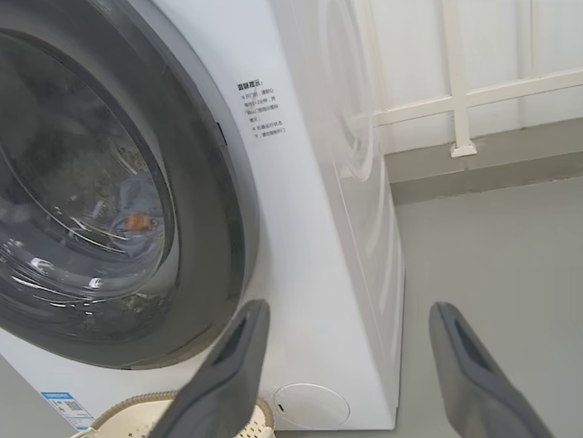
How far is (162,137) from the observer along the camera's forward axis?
33.1 cm

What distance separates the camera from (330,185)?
1.240ft

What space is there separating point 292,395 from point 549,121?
1.04m

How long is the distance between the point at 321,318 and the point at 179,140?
235 mm

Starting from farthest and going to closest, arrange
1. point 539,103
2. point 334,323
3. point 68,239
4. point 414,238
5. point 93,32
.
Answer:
point 539,103 → point 414,238 → point 68,239 → point 334,323 → point 93,32

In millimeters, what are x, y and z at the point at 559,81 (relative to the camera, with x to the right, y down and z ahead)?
(659, -341, 939)

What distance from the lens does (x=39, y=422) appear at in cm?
80.2

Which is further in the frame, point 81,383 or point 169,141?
point 81,383

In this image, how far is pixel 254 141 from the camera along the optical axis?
357mm

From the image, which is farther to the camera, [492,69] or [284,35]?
[492,69]

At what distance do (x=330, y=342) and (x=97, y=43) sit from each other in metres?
0.35

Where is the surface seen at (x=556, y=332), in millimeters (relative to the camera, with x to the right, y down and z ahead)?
(408, 174, 569)

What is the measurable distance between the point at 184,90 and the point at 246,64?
0.05 metres

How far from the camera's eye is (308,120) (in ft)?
1.14

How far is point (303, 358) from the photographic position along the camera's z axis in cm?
47.6

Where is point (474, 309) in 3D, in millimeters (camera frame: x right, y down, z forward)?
(321, 158, 669)

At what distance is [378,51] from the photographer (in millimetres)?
1038

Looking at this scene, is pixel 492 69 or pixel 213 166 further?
pixel 492 69

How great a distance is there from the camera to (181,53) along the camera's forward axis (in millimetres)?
323

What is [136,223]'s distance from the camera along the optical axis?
555 millimetres

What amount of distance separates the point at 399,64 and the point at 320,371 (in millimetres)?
844

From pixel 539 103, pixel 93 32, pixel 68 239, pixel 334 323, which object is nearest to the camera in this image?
pixel 93 32

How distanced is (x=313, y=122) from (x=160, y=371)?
0.41 m
